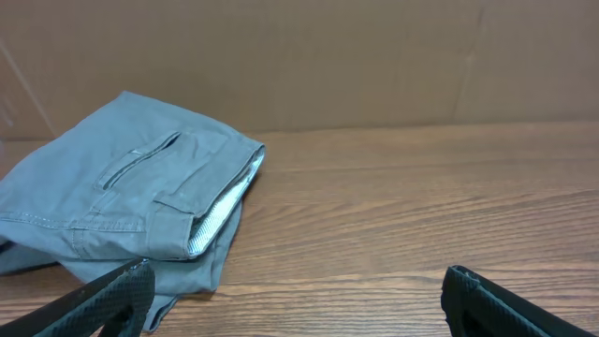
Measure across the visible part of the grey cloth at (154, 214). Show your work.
True size ≈ 24.9 cm
Edges: (20, 162), (230, 244)
Size in pixels = √((230 - 20)² + (244 - 162)²) = 225 px
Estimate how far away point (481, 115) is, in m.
0.65
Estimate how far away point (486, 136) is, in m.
0.59
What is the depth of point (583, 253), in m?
0.33
